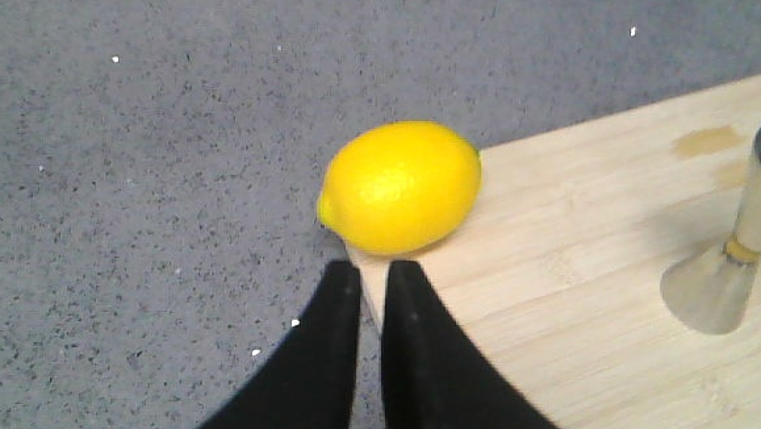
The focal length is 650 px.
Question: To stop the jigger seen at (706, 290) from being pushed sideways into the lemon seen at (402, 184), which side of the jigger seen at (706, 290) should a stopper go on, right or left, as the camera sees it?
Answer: Left.

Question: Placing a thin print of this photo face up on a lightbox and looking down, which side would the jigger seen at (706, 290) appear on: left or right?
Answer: Right.

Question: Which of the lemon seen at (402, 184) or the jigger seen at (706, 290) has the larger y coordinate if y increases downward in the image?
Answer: The jigger.

